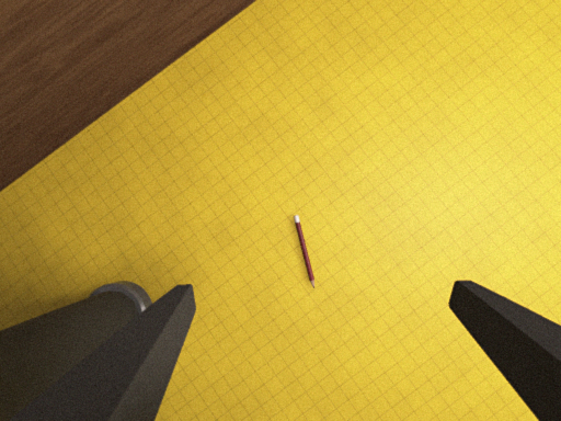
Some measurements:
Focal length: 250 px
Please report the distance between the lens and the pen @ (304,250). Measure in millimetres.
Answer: 327 mm
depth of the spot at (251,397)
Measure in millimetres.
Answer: 325 mm
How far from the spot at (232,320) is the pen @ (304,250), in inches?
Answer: 5.3 in
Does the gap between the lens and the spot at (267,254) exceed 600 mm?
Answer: no
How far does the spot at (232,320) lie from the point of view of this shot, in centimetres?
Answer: 33.2 cm
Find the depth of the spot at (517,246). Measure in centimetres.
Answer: 32.1 cm
